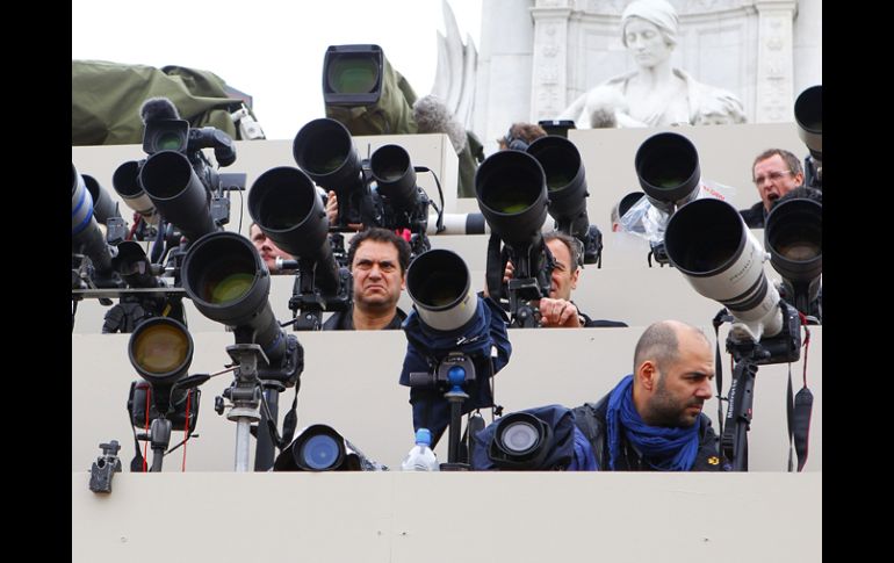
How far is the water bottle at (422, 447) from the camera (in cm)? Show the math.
Edge pixels: (420, 428), (420, 471)
Physical span across the view ≈ 10.2 cm
Apparent span = 471 − 428 = 43 px
Focal length ≈ 3530 px
Depth = focal length × physical span / apparent span = 3530 × 10.2 / 43 = 837.3 cm
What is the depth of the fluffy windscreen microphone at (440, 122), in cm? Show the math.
Edge pixels: (412, 107), (467, 136)
Physical span across the view ≈ 31.5 cm
Apparent span = √((467 − 412)² + (136 − 107)²) = 62 px
Depth = focal length × physical span / apparent span = 3530 × 31.5 / 62 = 1793.5 cm
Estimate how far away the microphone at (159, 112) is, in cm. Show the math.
Edge pixels: (139, 113), (177, 109)
Physical span across the view ≈ 12.4 cm
Apparent span = √((177 − 139)² + (113 − 109)²) = 38 px
Depth = focal length × physical span / apparent span = 3530 × 12.4 / 38 = 1151.9 cm
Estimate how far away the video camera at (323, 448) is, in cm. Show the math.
Edge pixels: (272, 467), (387, 468)
Physical span across the view ≈ 26.8 cm
Apparent span = √((387 − 272)² + (468 − 467)²) = 115 px
Depth = focal length × physical span / apparent span = 3530 × 26.8 / 115 = 822.6 cm
